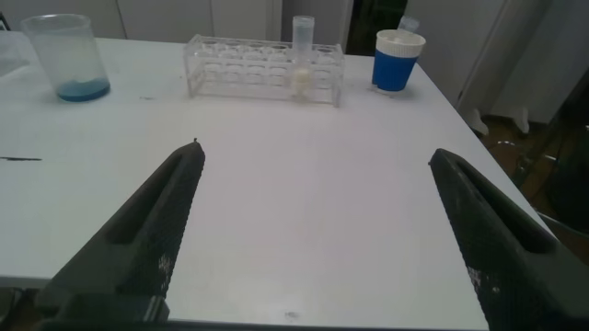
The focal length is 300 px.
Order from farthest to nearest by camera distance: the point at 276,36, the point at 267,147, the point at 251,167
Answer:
1. the point at 276,36
2. the point at 267,147
3. the point at 251,167

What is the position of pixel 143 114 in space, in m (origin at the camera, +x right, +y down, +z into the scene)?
(-0.214, -0.078, 0.426)

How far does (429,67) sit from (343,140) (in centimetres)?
137.7

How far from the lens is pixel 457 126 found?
1.468 ft

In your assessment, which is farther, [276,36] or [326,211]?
[276,36]

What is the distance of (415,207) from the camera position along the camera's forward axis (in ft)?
1.03

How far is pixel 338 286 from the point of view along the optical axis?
0.24 m

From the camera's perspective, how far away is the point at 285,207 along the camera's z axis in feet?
1.00

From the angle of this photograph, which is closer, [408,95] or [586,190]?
[408,95]

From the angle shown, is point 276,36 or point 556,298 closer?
point 556,298

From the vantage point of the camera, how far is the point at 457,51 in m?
1.44

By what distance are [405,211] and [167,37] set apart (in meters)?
1.39

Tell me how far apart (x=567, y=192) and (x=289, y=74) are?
4.706 ft

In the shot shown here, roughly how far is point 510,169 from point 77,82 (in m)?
1.78

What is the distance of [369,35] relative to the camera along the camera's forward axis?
2614 mm

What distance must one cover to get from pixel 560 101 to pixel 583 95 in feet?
3.79

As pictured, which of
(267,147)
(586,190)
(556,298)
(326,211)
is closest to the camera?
(556,298)

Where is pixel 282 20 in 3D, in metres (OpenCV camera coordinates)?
(-0.039, -0.613, 1.232)

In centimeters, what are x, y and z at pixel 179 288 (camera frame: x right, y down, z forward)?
(-8.8, 9.4, 23.3)

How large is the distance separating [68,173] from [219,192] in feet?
0.56

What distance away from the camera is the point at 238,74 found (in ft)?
1.59

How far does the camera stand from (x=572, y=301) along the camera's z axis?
0.06 m

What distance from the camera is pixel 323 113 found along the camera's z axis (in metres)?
0.46
